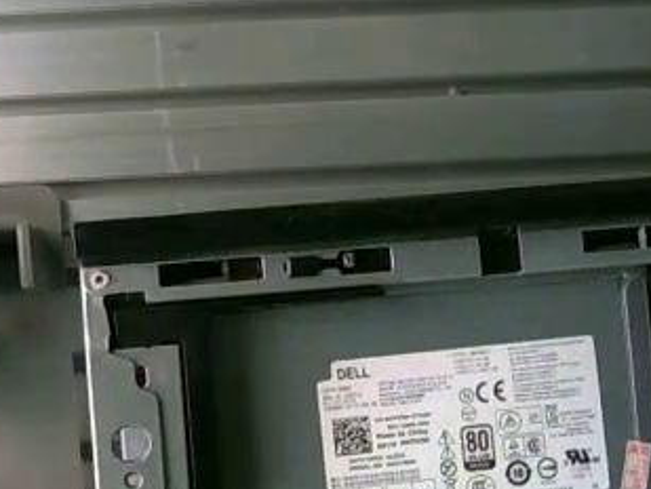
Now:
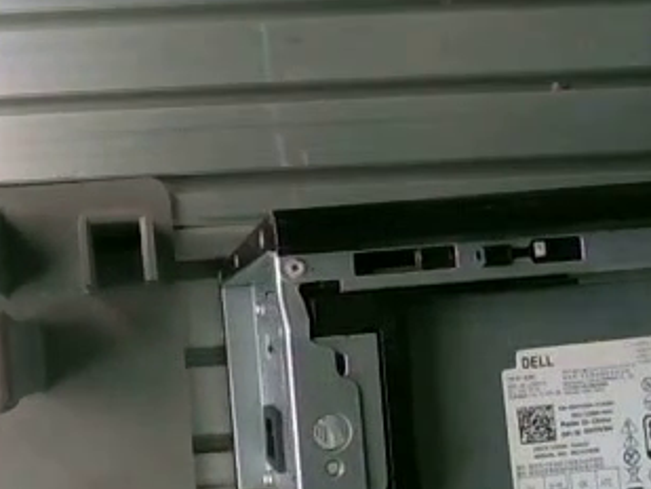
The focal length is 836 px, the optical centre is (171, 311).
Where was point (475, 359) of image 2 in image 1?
[290, 370]
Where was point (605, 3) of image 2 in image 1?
[501, 8]
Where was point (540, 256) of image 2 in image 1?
[348, 267]
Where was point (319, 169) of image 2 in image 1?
[210, 175]
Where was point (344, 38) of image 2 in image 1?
[237, 44]
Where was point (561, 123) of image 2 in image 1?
[455, 128]
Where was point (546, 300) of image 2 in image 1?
[362, 311]
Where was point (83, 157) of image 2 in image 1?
out of view
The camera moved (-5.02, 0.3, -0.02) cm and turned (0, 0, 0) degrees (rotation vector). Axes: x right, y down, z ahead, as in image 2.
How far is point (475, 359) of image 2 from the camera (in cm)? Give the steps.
Same point in image 1: (290, 370)
Lens distortion: small
Without the rotation = (290, 370) rotated by (0, 0, 0) degrees = (290, 370)
Disparity in x = 290 − 475 = -185 px
Pixels from centre = 290 − 171 = 119 px
Depth = (focal length × move right − pixels from centre × move ahead) / disparity = (836 × (-5.02) − 119 × (-0.02)) / (-185) = (-4196.72 − (-2.38)) / (-185) = -4194.34 / (-185) = 22.7 cm
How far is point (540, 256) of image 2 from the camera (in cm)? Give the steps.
Same point in image 1: (348, 267)
Lens distortion: small
Without the rotation = (348, 267) rotated by (0, 0, 0) degrees = (348, 267)
Disparity in x = 348 − 540 = -192 px
Pixels from centre = 348 − 171 = 177 px
Depth = (focal length × move right − pixels from centre × move ahead) / disparity = (836 × (-5.02) − 177 × (-0.02)) / (-192) = (-4196.72 − (-3.54)) / (-192) = -4193.18 / (-192) = 21.8 cm
